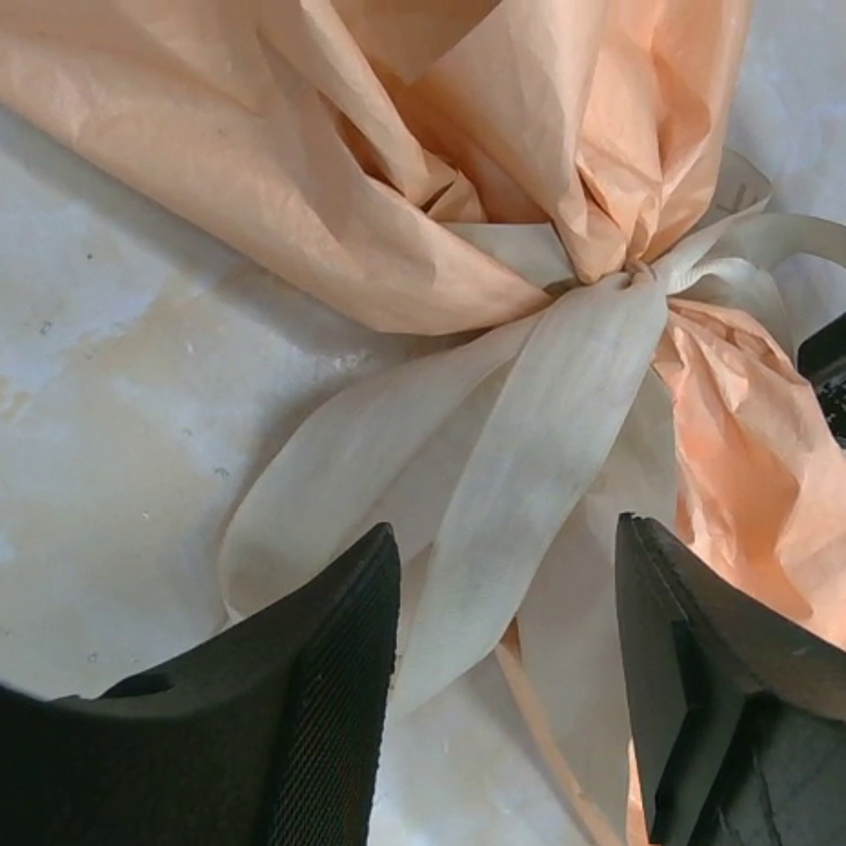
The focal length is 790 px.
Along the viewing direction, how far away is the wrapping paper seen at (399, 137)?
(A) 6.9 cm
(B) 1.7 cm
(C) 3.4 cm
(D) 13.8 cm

D

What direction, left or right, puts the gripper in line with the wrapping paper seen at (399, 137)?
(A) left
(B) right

A

